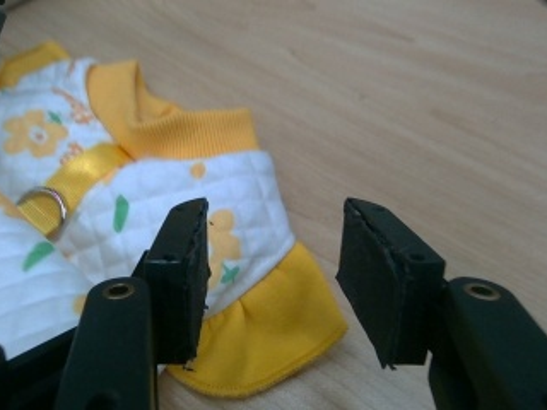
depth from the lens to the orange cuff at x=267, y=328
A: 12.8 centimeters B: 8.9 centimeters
A
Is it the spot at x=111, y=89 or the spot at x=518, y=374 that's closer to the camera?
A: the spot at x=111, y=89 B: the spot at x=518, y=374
B
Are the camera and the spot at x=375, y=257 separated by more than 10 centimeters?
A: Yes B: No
B
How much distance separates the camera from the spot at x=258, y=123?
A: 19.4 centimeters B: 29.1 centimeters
A
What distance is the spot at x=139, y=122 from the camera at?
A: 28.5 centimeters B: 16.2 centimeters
B
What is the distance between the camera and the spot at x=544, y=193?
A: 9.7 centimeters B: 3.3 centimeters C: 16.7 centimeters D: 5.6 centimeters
C
